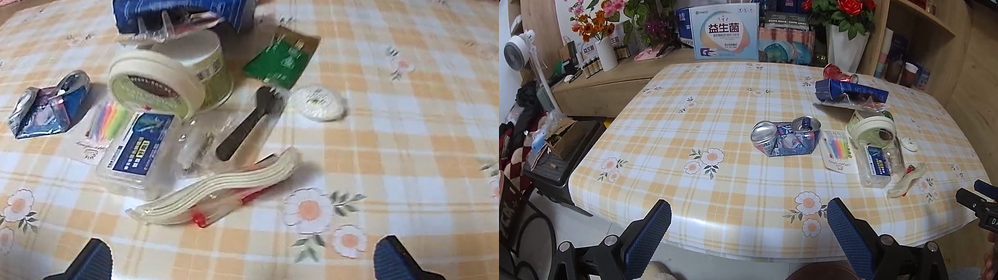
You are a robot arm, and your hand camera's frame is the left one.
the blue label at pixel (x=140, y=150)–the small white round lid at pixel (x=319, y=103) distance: 0.164 metres.
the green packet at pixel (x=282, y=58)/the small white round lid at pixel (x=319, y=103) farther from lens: The green packet.
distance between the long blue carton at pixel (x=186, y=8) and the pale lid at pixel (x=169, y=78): 0.102 metres.
